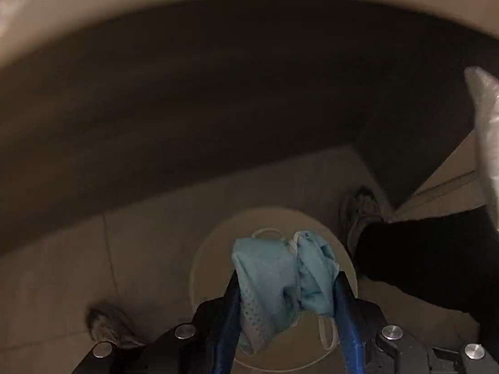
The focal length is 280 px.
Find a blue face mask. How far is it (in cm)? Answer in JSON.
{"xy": [285, 277], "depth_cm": 10.8}
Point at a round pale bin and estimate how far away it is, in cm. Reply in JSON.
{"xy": [212, 267], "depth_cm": 39.4}
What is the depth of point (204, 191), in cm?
72.9
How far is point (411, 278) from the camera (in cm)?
42.2
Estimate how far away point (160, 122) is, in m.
0.487
